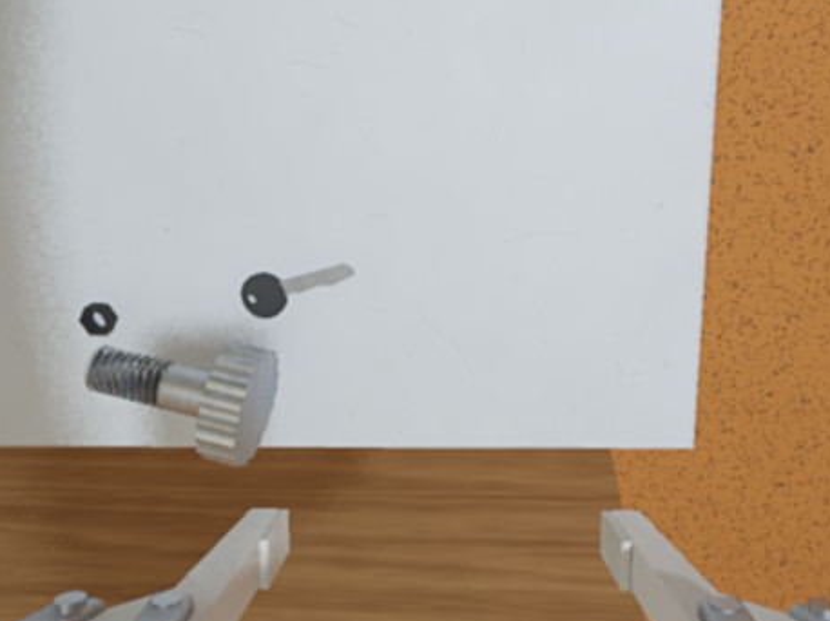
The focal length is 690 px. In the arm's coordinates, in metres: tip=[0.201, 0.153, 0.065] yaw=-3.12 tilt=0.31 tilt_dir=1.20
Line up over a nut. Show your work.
Nut: at (91, 323)
Spot straight below the gripper: (483, 329)
Offset right in the picture ≈ -0.168 m
Offset up in the picture ≈ -0.003 m
Picture right, in the arm's axes = (cos(yaw), sin(yaw)) = (cos(-3.12), sin(-3.12)) = (-1.000, -0.022)
Picture up, in the arm's axes = (-sin(yaw), cos(yaw)) = (0.022, -1.000)
Move = offset right × picture right + offset up × picture up = -0.168 × (-1.000, -0.022) + (-0.003) × (0.022, -1.000) = (0.168, 0.007) m
New position = tip + move = (0.201, 0.153) + (0.168, 0.007) = (0.369, 0.160) m
Length of the move = √(0.168² + 0.007²) = 0.168 m
Lined up before moving (within 0.02 m)? 0.168 ≥ 0.02, so no
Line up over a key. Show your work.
Key: at (279, 290)
Spot straight below the gripper: (483, 329)
Offset right in the picture ≈ -0.082 m
Offset up in the picture ≈ 0.015 m
Picture right, in the arm's axes = (cos(yaw), sin(yaw)) = (cos(-3.12), sin(-3.12)) = (-1.000, -0.022)
Picture up, in the arm's axes = (-sin(yaw), cos(yaw)) = (0.022, -1.000)
Move = offset right × picture right + offset up × picture up = -0.082 × (-1.000, -0.022) + 0.015 × (0.022, -1.000) = (0.082, -0.013) m
New position = tip + move = (0.201, 0.153) + (0.082, -0.013) = (0.283, 0.140) m
Length of the move = √(0.082² + (-0.013)²) = 0.083 m
Lined up before moving (within 0.02 m)? 0.083 ≥ 0.02, so no
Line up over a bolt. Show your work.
Bolt: at (180, 388)
Spot straight below the gripper: (483, 329)
Offset right in the picture ≈ -0.115 m
Offset up in the picture ≈ -0.018 m
Picture right, in the arm's axes = (cos(yaw), sin(yaw)) = (cos(-3.12), sin(-3.12)) = (-1.000, -0.022)
Picture up, in the arm's axes = (-sin(yaw), cos(yaw)) = (0.022, -1.000)
Move = offset right × picture right + offset up × picture up = -0.115 × (-1.000, -0.022) + (-0.018) × (0.022, -1.000) = (0.115, 0.021) m
New position = tip + move = (0.201, 0.153) + (0.115, 0.021) = (0.316, 0.174) m
Length of the move = √(0.115² + 0.021²) = 0.117 m
Lined up before moving (within 0.02 m)? 0.117 ≥ 0.02, so no
